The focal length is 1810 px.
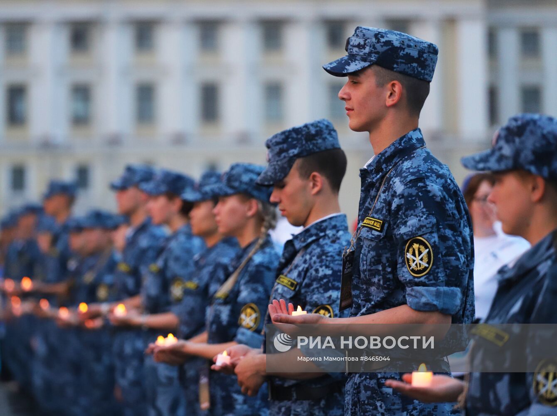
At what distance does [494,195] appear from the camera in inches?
248

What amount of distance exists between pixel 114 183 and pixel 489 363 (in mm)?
11835

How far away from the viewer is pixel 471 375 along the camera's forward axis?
5.75 meters

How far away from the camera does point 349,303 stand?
6.05m

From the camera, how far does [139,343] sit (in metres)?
14.9

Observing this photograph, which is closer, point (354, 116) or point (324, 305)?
point (354, 116)

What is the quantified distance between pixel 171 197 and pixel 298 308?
8.82 m

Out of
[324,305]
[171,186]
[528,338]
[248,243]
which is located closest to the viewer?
[528,338]

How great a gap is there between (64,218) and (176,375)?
11793mm

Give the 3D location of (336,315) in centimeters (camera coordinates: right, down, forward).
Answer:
(23, 43, 726)

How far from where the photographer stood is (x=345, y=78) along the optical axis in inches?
3081

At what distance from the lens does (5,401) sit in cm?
2561

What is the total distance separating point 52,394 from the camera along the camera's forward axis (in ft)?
73.4

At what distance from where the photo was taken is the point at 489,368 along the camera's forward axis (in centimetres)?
559

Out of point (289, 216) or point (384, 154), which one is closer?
point (384, 154)

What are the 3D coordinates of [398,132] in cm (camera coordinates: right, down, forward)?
(39, -25, 596)

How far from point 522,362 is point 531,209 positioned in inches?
27.9

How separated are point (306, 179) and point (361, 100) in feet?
6.64

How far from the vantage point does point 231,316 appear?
945cm

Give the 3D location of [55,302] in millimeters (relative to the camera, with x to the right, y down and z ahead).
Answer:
(-2753, 1160, 22344)

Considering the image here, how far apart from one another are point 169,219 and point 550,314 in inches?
375

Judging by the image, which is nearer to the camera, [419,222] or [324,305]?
[419,222]

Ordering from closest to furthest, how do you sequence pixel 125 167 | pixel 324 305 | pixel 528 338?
pixel 528 338 < pixel 324 305 < pixel 125 167
